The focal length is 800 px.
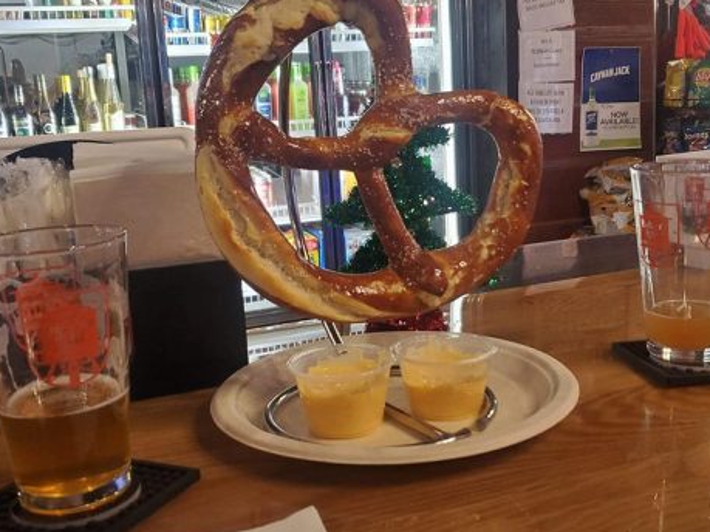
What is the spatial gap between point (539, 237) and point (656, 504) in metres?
2.71

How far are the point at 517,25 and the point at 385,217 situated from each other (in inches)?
96.5

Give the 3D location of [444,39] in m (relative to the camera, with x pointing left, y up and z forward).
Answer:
(-0.36, 0.91, 3.18)

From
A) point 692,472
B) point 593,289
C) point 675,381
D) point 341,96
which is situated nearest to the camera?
point 692,472

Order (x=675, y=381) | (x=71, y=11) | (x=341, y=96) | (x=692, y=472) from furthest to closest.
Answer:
1. (x=341, y=96)
2. (x=71, y=11)
3. (x=675, y=381)
4. (x=692, y=472)

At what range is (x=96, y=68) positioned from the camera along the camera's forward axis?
9.99 feet

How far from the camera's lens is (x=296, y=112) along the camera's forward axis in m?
3.25

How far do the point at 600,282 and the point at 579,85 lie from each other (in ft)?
6.60

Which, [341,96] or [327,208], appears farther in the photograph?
[341,96]

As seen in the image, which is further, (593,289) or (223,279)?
(593,289)

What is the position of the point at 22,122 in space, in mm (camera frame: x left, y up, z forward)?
(1212, 523, 2981)

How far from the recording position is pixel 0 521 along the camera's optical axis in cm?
65

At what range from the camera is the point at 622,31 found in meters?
3.17

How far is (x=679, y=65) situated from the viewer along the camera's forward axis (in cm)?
314

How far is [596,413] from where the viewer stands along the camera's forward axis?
0.82 meters

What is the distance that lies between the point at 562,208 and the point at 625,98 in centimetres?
52

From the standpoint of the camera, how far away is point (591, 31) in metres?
3.12

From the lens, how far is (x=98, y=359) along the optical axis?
0.65 meters

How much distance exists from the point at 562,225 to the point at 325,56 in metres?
1.18

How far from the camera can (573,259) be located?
158cm

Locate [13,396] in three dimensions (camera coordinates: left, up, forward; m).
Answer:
(0.27, -0.10, 0.65)

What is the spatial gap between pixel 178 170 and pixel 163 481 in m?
0.39
